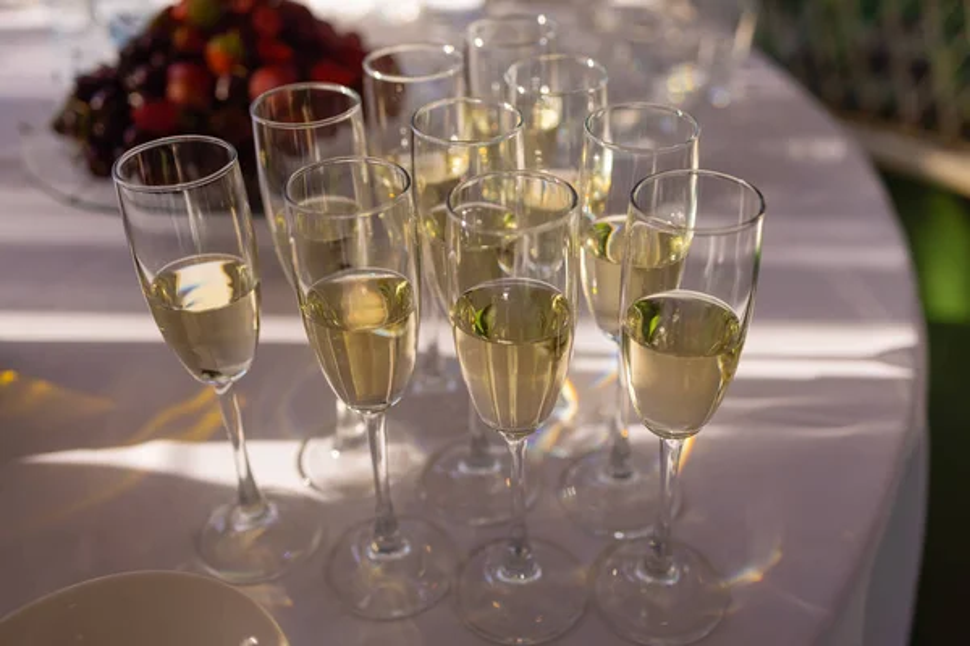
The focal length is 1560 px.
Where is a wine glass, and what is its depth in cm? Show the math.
Location: (514, 378)
Opposite edges: (511, 171), (521, 643)
Span in pixels = sqrt((521 - 511)^2 + (643 - 171)^2) = 472 px
True span ≈ 19.5 cm
Distance from the camera = focal length * true span / span in pixels = 1560 * 19.5 / 472 = 64.4 cm
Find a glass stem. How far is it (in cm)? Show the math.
Location: (666, 512)
Opposite edges: (658, 578), (671, 440)
Span in pixels = sqrt((671 - 658)^2 + (578 - 440)^2) = 139 px
True span ≈ 6.3 cm
Distance from the camera = focal length * true span / span in pixels = 1560 * 6.3 / 139 = 70.7 cm
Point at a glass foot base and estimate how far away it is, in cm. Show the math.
Location: (261, 540)
Opposite edges: (199, 556), (322, 520)
Span in pixels = sqrt((322 - 199)^2 + (556 - 520)^2) = 128 px
True span ≈ 5.9 cm
Distance from the camera = focal length * true span / span in pixels = 1560 * 5.9 / 128 = 71.9 cm
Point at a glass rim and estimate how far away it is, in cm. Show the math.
Location: (699, 228)
Opposite edges: (631, 199), (765, 207)
Span in pixels = sqrt((765 - 631)^2 + (207 - 199)^2) = 134 px
True span ≈ 5.3 cm
Distance from the camera = focal length * true span / span in pixels = 1560 * 5.3 / 134 = 61.7 cm
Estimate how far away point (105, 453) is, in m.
0.77
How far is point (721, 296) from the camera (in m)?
0.64
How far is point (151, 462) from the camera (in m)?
0.76
